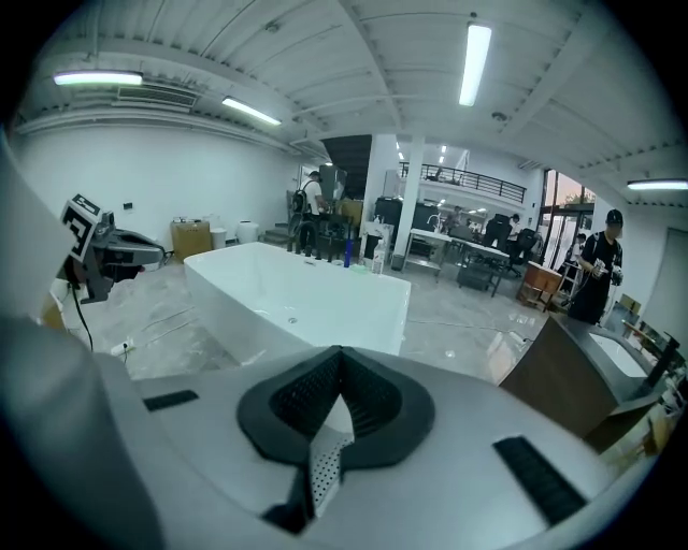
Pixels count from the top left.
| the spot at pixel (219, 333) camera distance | 3 feet |
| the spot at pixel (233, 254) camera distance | 4 feet |
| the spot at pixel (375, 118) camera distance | 7 feet |
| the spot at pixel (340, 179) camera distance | 11 feet |
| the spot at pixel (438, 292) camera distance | 7 feet |
